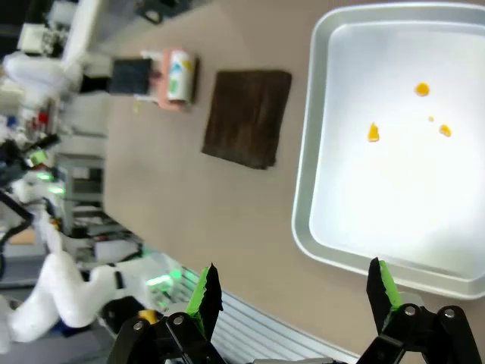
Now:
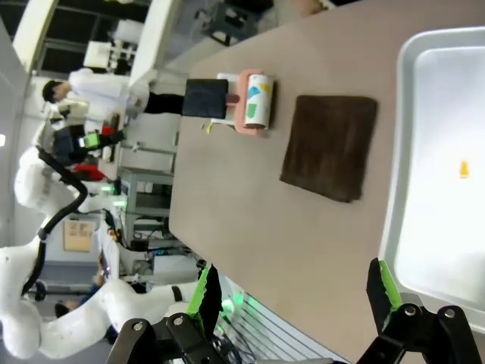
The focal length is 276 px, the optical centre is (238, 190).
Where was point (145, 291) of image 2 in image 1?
[89, 279]
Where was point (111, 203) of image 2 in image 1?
[50, 191]
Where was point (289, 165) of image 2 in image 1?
[209, 138]
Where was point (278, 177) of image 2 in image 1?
[200, 150]
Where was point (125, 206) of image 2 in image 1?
[63, 193]
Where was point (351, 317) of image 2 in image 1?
[276, 278]
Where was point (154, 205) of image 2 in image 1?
[90, 190]
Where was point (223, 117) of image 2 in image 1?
[146, 93]
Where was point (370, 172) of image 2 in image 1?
[284, 140]
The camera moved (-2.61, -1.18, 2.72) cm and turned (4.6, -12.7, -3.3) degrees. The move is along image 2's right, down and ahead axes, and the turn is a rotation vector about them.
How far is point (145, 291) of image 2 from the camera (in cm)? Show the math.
Same point in image 1: (89, 279)
Lens distortion: too large to triangulate
Depth by eye ≈ 218.3 cm
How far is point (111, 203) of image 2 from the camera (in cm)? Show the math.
Same point in image 1: (50, 191)
Lens distortion: too large to triangulate
Depth by eye ≈ 202.0 cm
